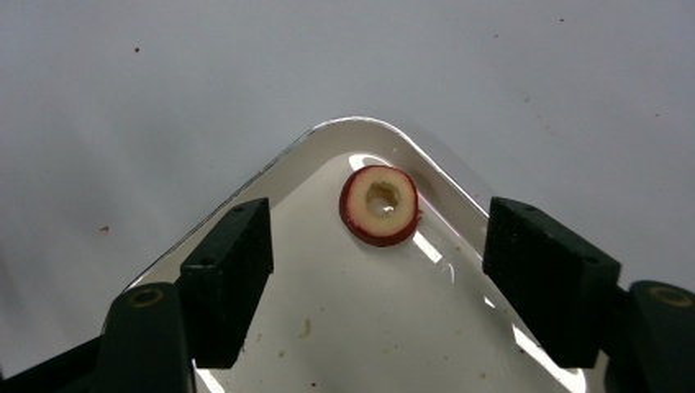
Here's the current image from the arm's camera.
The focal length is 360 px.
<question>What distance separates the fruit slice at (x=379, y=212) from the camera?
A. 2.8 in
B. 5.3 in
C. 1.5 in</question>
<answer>B</answer>
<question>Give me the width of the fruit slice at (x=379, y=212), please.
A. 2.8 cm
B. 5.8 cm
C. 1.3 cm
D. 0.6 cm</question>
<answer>A</answer>
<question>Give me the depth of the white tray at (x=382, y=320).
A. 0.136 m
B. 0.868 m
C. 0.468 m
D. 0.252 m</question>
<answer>A</answer>
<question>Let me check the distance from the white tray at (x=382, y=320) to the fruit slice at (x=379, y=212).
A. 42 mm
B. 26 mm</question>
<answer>A</answer>
